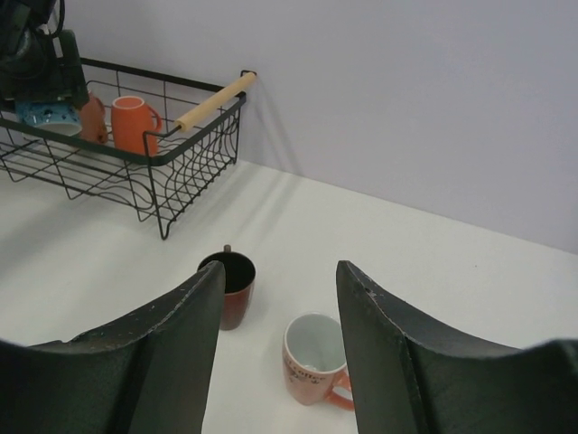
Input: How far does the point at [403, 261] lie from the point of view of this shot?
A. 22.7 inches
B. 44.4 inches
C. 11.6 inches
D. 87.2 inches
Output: A. 22.7 inches
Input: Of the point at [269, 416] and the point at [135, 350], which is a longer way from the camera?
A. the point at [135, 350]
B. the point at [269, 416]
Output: B. the point at [269, 416]
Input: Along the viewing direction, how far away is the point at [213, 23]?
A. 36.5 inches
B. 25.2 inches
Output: B. 25.2 inches
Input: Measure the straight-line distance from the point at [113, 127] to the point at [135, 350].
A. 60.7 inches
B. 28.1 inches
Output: B. 28.1 inches
